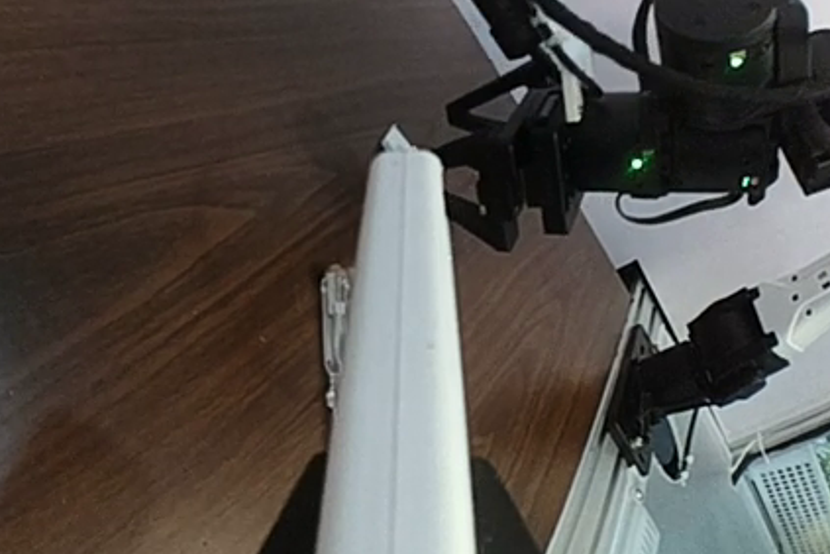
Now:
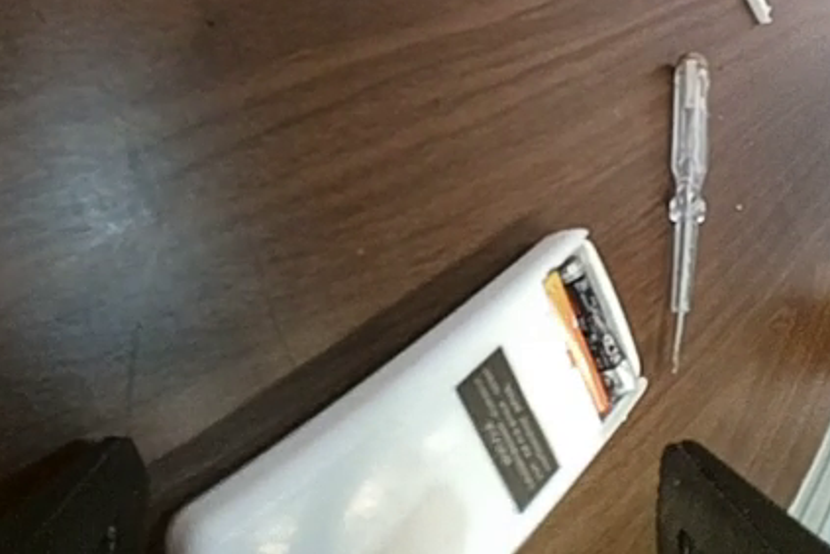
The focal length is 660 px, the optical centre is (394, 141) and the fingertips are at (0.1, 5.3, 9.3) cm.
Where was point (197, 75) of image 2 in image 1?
out of view
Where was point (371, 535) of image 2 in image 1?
out of view
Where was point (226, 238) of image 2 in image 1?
out of view
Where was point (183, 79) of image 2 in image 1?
out of view
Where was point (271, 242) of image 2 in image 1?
[5, 507]
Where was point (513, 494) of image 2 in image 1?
out of view
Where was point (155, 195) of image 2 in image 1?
out of view
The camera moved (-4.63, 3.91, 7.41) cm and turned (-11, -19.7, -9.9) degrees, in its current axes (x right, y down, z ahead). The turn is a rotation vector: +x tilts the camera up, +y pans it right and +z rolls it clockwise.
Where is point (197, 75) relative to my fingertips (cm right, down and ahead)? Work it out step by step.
In image 1: out of view, so can't triangulate
Depth by eye ≈ 13.3 cm
Right of the camera = (x - centre x) * depth / focal length = (197 - 394) * 13.3 / 660 = -4.0 cm
Down from the camera = (y - centre y) * depth / focal length = (75 - 141) * 13.3 / 660 = -1.3 cm
Offset = (right, down, depth) - fingertips = (-4.0, -1.3, 13.3) - (0.1, 5.3, 9.3) = (-4.1, -6.6, 4.0) cm
Would closing now pinch that exact spot? no
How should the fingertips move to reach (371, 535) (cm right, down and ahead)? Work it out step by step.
In image 1: out of view, so can't triangulate
Depth by eye ≈ 10.8 cm
Right of the camera ≈ -0.4 cm
Down from the camera ≈ 7.3 cm
Offset = (right, down, depth) - fingertips = (-0.4, 7.3, 10.8) - (0.1, 5.3, 9.3) = (-0.5, 2.0, 1.5) cm
Would closing now pinch that exact spot? no
